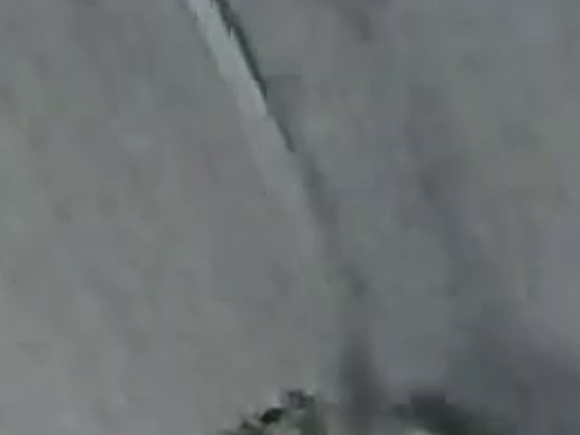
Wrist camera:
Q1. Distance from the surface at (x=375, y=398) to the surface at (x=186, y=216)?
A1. approx 3.8 centimetres

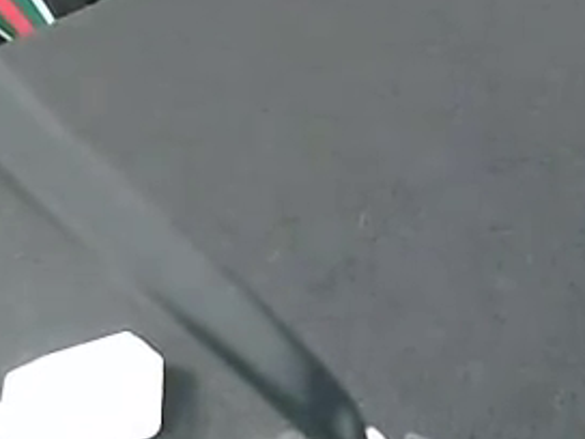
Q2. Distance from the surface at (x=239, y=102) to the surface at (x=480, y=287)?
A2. approx 12.8 centimetres

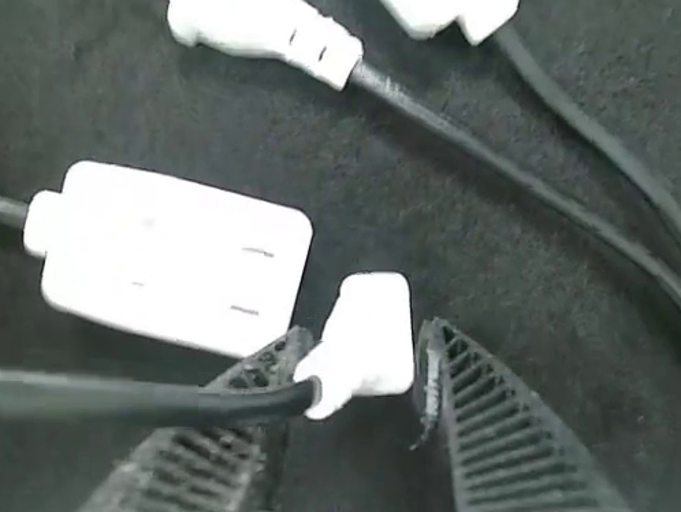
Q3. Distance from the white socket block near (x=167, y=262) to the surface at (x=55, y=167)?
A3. approx 3.6 centimetres

